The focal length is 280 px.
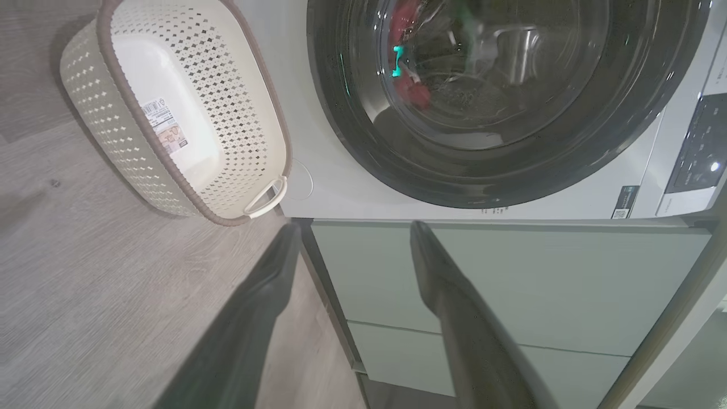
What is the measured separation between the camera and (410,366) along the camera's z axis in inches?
41.41

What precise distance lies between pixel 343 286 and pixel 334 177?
0.39m

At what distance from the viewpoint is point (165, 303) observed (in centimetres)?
46.3

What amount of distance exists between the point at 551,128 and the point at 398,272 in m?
0.48

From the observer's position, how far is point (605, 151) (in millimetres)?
388

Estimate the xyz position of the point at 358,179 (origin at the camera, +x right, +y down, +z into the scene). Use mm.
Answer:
(-14, -77, 594)

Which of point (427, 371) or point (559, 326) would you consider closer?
point (559, 326)

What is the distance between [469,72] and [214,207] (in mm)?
490

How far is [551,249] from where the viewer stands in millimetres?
572

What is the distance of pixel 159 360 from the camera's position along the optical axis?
0.45m

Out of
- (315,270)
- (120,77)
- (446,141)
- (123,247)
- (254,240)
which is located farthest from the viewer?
(315,270)

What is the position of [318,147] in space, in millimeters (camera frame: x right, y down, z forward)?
(-94, -140, 576)

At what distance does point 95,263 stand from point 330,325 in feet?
2.59

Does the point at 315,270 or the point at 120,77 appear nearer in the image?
the point at 120,77

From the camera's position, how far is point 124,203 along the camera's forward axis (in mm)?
407

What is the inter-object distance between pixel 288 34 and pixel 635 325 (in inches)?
37.82

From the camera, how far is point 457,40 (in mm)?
461

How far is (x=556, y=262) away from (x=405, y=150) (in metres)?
0.41

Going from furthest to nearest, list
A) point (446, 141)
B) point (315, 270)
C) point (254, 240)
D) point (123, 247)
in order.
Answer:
point (315, 270)
point (254, 240)
point (446, 141)
point (123, 247)

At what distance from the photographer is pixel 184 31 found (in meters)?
0.43

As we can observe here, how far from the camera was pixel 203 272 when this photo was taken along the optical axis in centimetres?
53.7

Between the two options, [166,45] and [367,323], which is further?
[367,323]

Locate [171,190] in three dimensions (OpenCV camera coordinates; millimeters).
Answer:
(-252, -33, 357)
